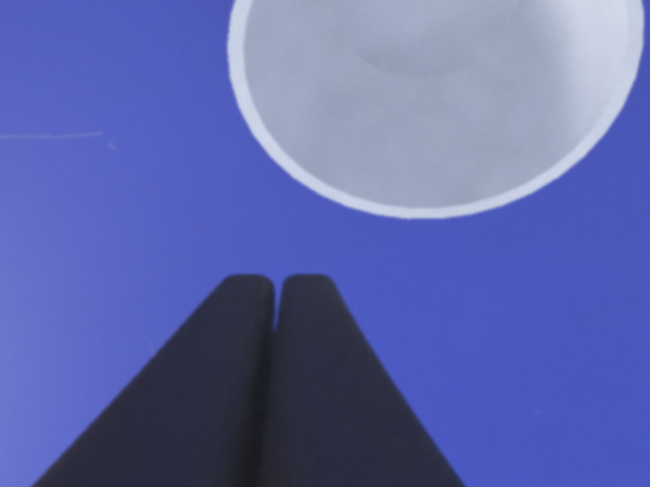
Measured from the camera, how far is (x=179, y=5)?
20.5cm

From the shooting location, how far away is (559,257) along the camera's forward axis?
256mm

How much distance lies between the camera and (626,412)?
30.3cm

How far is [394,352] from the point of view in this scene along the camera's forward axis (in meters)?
0.284

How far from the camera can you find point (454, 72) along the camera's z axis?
0.211 m

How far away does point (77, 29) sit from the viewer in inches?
8.24

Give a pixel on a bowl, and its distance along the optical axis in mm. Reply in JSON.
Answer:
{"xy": [435, 34], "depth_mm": 204}

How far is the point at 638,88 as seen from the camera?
0.714 ft

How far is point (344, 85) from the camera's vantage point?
0.208m
